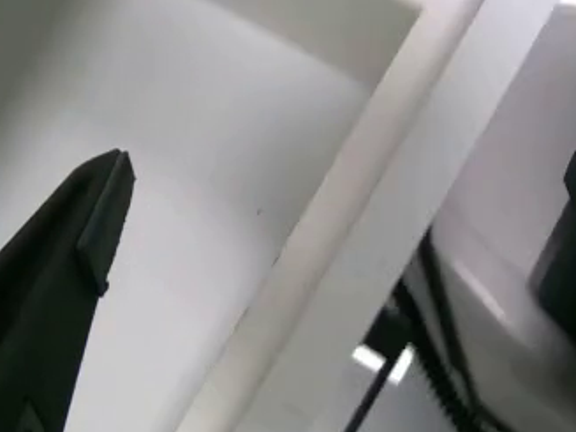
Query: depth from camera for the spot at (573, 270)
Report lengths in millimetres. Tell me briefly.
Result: Measured from the camera, the spot at (573, 270) is 441 mm away.
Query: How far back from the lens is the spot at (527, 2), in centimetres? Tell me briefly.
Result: The z-distance from the camera to the spot at (527, 2) is 16.9 cm.
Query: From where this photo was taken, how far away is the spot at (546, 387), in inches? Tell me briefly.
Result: In camera coordinates, the spot at (546, 387) has a depth of 17.7 in.
